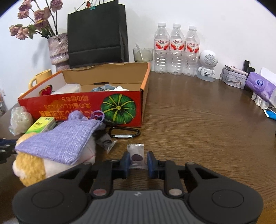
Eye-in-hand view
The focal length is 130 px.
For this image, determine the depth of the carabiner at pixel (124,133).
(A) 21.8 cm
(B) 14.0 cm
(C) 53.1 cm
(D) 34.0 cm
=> (A) 21.8 cm
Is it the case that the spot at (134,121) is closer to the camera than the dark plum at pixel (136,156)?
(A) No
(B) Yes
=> (A) No
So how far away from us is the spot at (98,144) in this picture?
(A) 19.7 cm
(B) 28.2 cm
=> (A) 19.7 cm
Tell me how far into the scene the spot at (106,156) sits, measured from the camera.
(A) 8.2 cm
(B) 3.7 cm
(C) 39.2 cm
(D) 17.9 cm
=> (D) 17.9 cm
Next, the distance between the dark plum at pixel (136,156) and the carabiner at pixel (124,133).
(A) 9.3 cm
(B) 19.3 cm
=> (A) 9.3 cm
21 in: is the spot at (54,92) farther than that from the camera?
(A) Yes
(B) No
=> (B) No
